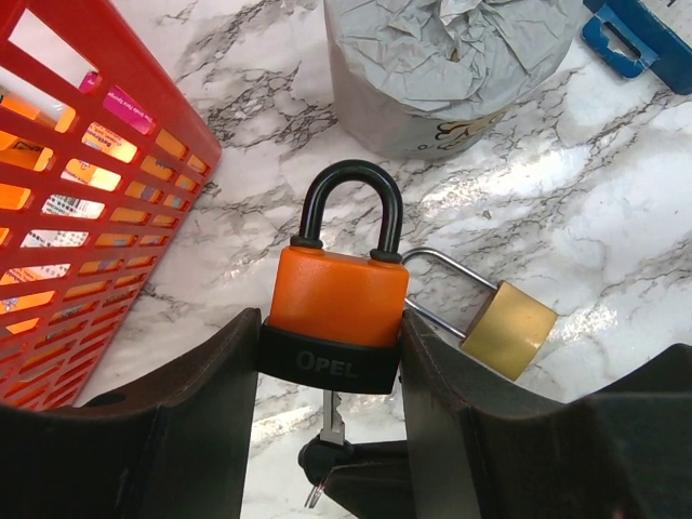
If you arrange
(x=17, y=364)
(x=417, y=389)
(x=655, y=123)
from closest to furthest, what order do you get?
(x=417, y=389) → (x=17, y=364) → (x=655, y=123)

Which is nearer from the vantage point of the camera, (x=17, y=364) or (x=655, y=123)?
(x=17, y=364)

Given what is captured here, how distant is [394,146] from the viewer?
25.9 cm

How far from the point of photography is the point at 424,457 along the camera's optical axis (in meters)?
0.089

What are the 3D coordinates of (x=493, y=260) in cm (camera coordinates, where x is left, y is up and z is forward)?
(-10.4, 0.3, 30.5)

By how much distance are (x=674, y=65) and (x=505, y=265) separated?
17.1 cm

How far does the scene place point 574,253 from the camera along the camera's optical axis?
0.990 feet

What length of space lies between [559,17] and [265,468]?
0.332 m

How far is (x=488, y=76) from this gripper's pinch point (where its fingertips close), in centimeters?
12.8

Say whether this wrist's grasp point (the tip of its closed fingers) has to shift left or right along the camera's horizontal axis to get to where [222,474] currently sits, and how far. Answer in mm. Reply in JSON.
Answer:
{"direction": "left", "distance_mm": 22}

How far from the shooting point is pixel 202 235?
0.314 meters

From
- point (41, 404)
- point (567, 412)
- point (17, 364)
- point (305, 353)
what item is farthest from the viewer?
point (41, 404)

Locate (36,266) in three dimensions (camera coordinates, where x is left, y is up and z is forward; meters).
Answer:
(0.126, -0.001, 0.169)

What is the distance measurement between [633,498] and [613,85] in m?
0.347

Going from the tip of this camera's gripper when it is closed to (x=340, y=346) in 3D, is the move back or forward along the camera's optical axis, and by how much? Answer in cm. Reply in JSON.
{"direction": "back", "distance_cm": 1.9}

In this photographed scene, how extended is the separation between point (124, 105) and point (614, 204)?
31.1 centimetres

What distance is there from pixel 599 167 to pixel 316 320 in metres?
0.267

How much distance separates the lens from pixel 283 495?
0.316 meters

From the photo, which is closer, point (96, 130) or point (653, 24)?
point (96, 130)

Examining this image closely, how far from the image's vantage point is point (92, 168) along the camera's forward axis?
18.7 cm

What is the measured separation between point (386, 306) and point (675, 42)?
0.927ft

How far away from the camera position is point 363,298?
0.429 ft

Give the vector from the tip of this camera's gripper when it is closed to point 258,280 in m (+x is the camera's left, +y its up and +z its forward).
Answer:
(0.060, 0.007, 0.164)

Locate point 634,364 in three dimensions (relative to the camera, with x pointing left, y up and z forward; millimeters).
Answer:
(-205, -72, 302)

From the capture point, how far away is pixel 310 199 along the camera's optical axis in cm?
13.4

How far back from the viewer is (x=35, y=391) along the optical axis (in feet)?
0.792

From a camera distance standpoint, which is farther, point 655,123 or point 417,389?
point 655,123
